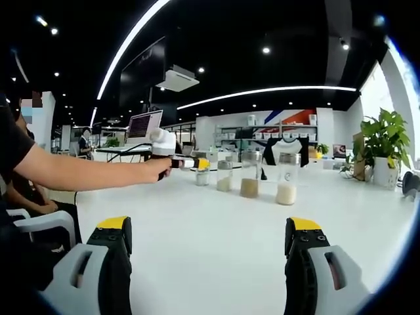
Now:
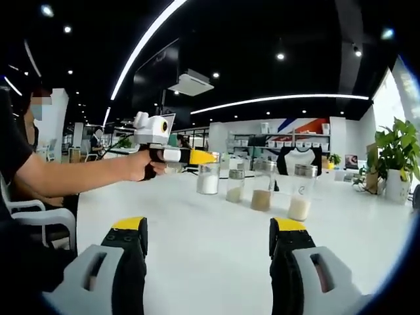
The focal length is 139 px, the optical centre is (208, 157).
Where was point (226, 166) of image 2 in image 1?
[215, 159]
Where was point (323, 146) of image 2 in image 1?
[310, 136]
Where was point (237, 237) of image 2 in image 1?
[228, 222]
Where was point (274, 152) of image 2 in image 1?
[261, 144]
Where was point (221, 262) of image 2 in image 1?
[215, 244]
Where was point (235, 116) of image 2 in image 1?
[222, 110]
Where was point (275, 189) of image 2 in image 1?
[263, 178]
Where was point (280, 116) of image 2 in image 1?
[267, 108]
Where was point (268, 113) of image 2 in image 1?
[254, 105]
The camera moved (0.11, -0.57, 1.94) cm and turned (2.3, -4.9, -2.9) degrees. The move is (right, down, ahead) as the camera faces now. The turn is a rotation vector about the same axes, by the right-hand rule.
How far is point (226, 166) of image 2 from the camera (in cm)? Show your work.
In image 1: (215, 159)
Lens distortion: small
Without the rotation = (215, 159) rotated by (-2.3, 4.9, 2.9) degrees = (227, 165)
Disparity in x = 227 - 226 = 1 px, too small to triangulate
Depth ≈ 358.8 cm
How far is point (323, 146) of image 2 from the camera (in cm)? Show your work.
In image 1: (310, 136)
Lens distortion: too large to triangulate
Depth ≈ 341.5 cm
